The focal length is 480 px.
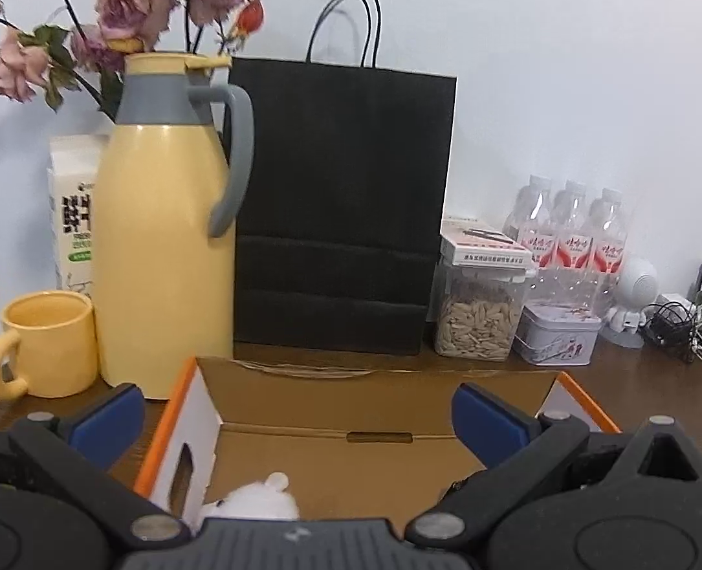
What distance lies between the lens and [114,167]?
0.37m

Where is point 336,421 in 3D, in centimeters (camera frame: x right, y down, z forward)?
(-1.1, 11.8, 40.8)

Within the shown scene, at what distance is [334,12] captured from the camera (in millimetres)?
558

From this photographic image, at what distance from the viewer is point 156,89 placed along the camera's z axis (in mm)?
360

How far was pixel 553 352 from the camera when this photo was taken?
1.908ft

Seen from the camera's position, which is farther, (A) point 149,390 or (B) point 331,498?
(A) point 149,390

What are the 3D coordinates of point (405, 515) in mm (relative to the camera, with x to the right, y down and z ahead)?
(44, 171, 330)

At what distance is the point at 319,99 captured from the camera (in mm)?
502

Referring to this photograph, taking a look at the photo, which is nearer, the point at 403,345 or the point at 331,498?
the point at 331,498

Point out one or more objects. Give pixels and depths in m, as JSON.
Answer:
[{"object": "yellow jug", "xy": [167, 242], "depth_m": 0.382}, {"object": "black paper bag", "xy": [341, 210], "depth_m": 0.537}, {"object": "yellow mug", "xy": [44, 347], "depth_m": 0.372}, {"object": "box", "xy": [341, 386], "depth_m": 0.395}, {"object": "tin", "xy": [558, 334], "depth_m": 0.577}, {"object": "seed jar", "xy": [481, 314], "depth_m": 0.566}]

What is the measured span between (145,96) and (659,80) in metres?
0.74

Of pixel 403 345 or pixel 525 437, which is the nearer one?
pixel 525 437

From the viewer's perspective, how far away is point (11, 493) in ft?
0.18

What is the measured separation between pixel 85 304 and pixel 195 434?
0.20m

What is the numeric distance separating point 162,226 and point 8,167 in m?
0.43

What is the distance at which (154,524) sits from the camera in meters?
0.06

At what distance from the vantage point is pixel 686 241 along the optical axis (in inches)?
27.69

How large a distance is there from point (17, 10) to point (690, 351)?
117.4 cm
